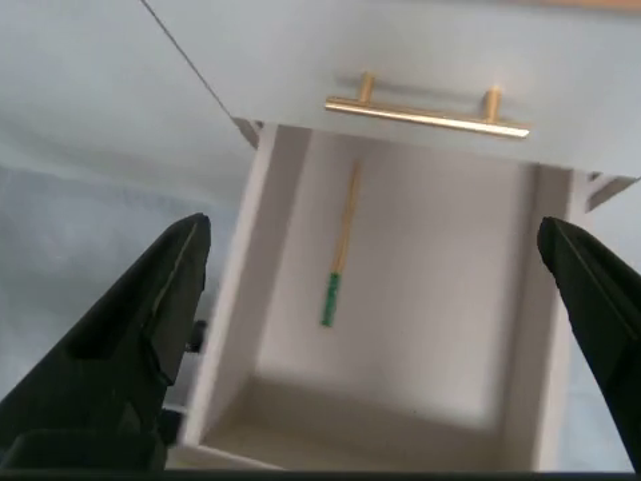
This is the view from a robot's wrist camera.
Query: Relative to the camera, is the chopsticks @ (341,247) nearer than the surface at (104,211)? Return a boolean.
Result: True
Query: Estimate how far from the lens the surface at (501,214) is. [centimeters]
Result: Approx. 56.6 cm.
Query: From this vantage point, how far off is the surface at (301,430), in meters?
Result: Approx. 0.560 m.
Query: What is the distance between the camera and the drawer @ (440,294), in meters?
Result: Approx. 0.576 m.
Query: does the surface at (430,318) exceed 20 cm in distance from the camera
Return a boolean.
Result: True
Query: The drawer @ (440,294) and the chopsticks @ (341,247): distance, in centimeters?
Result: Approx. 14.7 cm.
